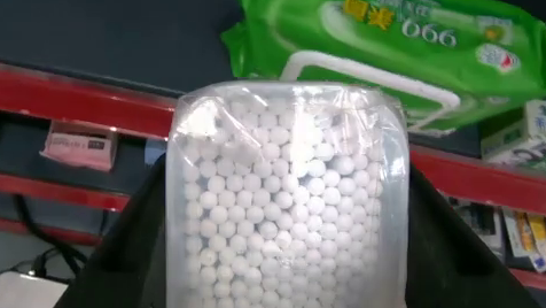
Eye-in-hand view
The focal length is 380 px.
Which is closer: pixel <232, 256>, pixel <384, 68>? Pixel <232, 256>.
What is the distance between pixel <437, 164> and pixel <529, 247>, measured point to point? 582 millimetres.
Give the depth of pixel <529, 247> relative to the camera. 756 millimetres.
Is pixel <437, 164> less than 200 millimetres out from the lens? No.
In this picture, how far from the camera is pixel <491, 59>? 237 millimetres.
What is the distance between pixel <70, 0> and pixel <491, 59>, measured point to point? 323 millimetres.
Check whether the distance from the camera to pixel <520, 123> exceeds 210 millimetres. Yes.
